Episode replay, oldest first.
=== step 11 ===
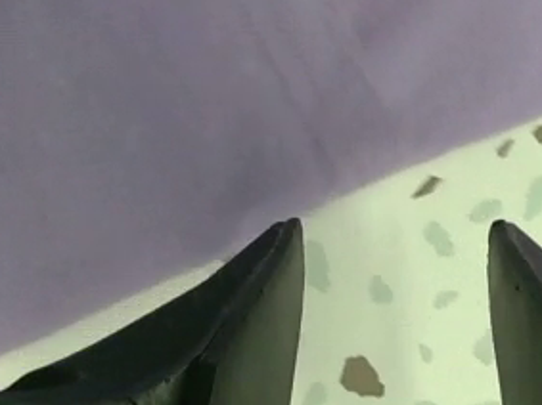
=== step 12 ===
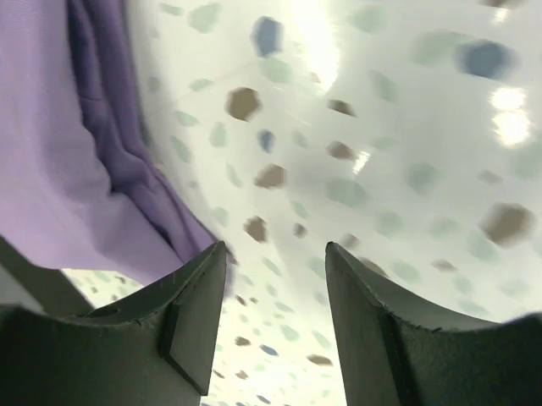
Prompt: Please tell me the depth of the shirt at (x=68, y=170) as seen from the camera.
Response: 14.1 cm.

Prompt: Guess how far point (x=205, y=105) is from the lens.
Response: 16.7 cm.

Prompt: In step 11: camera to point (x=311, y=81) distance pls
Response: 18.9 cm.

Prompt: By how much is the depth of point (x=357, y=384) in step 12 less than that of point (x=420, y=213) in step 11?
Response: 12.5 cm.

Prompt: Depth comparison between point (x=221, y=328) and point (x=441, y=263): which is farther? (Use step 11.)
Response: Point (x=441, y=263).

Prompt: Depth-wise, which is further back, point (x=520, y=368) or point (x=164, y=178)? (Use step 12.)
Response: Point (x=164, y=178).

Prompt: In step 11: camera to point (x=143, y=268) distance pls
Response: 20.3 cm.

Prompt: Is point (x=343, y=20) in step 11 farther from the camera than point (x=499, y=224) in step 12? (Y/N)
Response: Y.

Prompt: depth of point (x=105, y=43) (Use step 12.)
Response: 16.1 cm.

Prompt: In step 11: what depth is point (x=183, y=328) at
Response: 9.6 cm.

